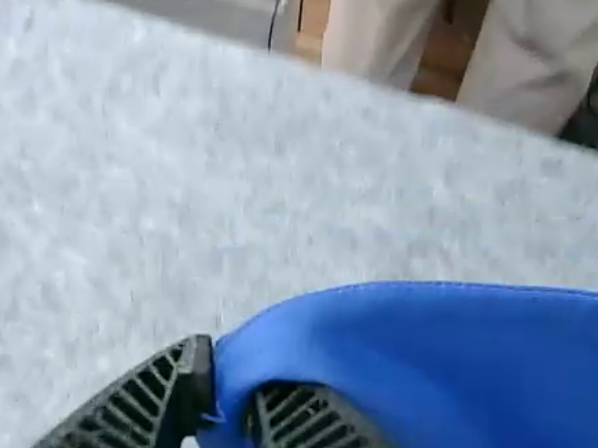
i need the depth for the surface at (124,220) 0.322 m.
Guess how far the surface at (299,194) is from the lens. 0.331 m.
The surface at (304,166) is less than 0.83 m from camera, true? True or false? True.
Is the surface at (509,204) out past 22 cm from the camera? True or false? True.
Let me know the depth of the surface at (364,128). 0.355 m.
